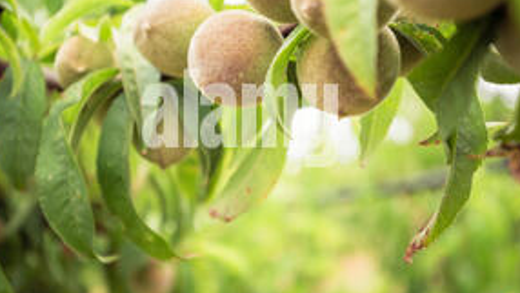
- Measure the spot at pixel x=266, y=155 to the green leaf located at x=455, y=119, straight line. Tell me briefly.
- Estimated: 13.1 cm.
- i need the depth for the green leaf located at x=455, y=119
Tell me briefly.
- Estimated at 31.0 cm.
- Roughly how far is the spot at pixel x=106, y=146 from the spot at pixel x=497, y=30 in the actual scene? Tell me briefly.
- My estimate is 21.3 cm.
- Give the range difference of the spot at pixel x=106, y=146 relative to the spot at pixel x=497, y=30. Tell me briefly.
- It's 13.9 cm deeper.
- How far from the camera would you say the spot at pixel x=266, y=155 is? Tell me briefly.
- 42.3 cm, roughly.
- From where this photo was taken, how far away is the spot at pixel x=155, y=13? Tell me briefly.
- It's about 41.4 cm away.
